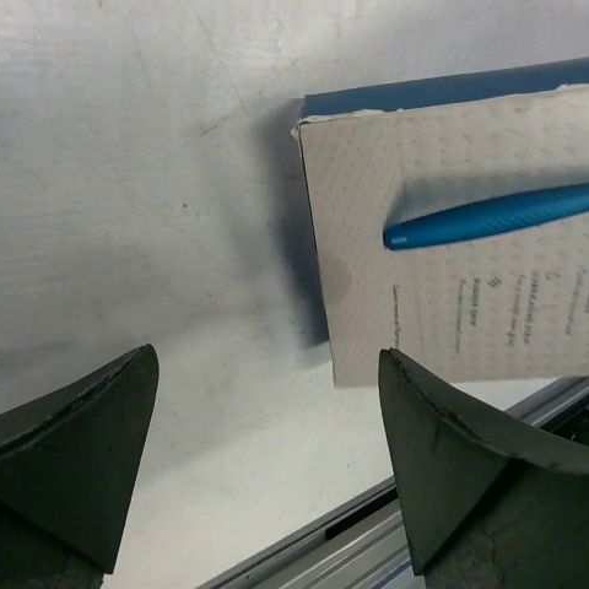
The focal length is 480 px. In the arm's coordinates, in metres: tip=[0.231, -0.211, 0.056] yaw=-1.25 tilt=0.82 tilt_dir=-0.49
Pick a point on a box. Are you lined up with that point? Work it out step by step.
Box: at (576, 295)
Spot straight below the gripper: (203, 313)
Error right in the picture ≈ 0.101 m
Error up in the picture ≈ 0.011 m
Picture right, in the arm's axes = (cos(yaw), sin(yaw)) = (cos(-1.25), sin(-1.25)) = (0.315, -0.949)
Picture up, in the arm's axes = (-sin(yaw), cos(yaw)) = (0.949, 0.315)
Move = error right × picture right + error up × picture up = 0.101 × (0.315, -0.949) + 0.011 × (0.949, 0.315) = (0.042, -0.092) m
New position = tip + move = (0.231, -0.211) + (0.042, -0.092) = (0.273, -0.303) m
Distance to move = √(0.042² + (-0.092)²) = 0.101 m
Lined up (within 0.02 m)? 0.101 ≥ 0.02, so no
